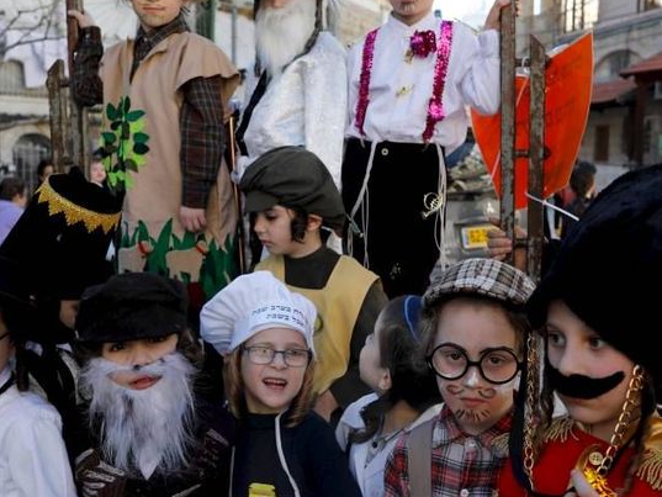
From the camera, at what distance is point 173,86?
356 cm

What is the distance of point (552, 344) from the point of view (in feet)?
5.49

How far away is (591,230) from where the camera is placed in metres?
1.57

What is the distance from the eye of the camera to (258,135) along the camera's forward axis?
3793 millimetres

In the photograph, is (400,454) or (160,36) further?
(160,36)

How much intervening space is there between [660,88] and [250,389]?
21.7 meters

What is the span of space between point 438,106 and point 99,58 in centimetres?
162

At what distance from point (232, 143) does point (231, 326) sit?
131 centimetres

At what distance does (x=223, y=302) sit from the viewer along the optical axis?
2785mm

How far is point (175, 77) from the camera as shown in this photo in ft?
11.7

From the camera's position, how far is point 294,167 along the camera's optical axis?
120 inches

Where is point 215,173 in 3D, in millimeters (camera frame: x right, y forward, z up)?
(-526, 3587, 342)

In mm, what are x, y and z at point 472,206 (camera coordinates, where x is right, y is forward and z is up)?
(983, 5461, 290)

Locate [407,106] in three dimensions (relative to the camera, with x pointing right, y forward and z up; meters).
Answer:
(0.35, 3.64, 0.66)

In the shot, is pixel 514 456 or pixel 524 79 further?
pixel 524 79

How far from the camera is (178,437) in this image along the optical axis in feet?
7.86

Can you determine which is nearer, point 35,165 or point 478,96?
point 478,96

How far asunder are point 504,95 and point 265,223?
103cm

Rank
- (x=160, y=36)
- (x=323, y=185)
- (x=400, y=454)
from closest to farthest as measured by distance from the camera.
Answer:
(x=400, y=454) → (x=323, y=185) → (x=160, y=36)

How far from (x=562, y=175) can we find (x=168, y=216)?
178 cm

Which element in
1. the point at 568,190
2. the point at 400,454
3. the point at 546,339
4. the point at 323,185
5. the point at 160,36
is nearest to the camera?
the point at 546,339

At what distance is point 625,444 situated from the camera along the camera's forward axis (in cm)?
164

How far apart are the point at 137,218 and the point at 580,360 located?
255 centimetres
